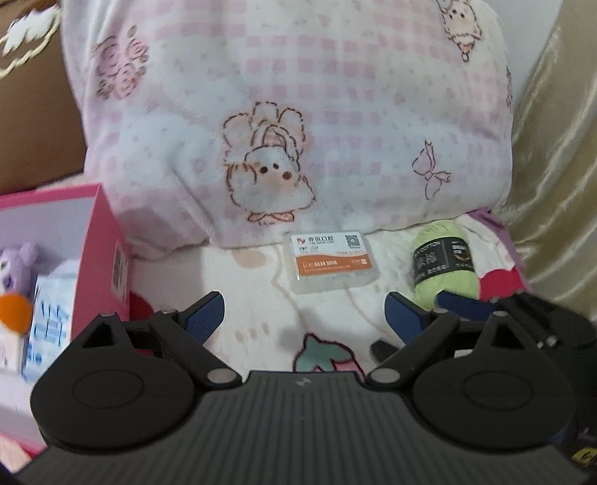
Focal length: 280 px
- Based on this photo, what's the distance between the spot at pixel (349, 368) and the spot at pixel (242, 291), in m? Roughly is fine.
= 0.13
- How far off is the spot at pixel (272, 35) from whoever took this picture, in m? Roughly is fine.
= 0.23
- Looking at this photo, would you say the spot at pixel (242, 291) is nearer to the camera than the spot at pixel (156, 94)? True or false?
= false
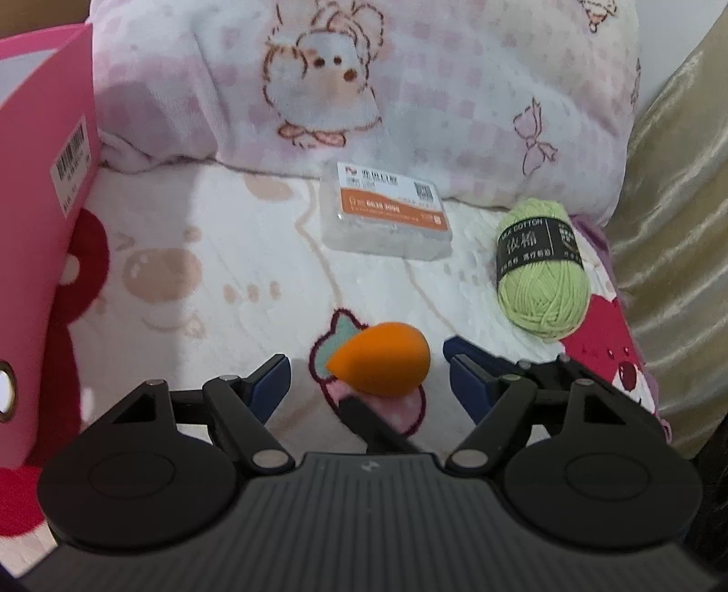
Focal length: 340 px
- Based on this photo, what's the distance between the spot at pixel (392, 282) and the spot at pixel (351, 255), in m? Roughly is fine.
= 0.03
- How far off is the spot at pixel (392, 282) from whoever took this picture, in m? Roughly is fine.
= 0.23
- Looking at this photo, would you say the spot at pixel (375, 364) is nearer to the camera than the spot at pixel (351, 255)? True or false?
= true
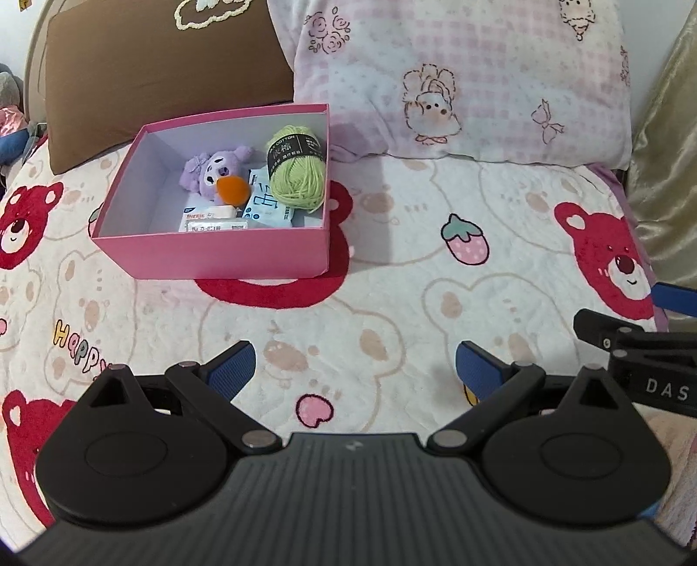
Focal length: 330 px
- Based on this photo, what's the distance between the spot at pixel (559, 250) and the spot at pixel (475, 131), in m? Roughly is fine.
= 0.23
- How far off is the spot at pixel (432, 361) from whoever took this picture, in m? Roughly is fine.
= 0.34
- Looking at this photo, would you say the spot at pixel (205, 195) is nearer to the camera than the spot at pixel (387, 456)? True or false?
= false
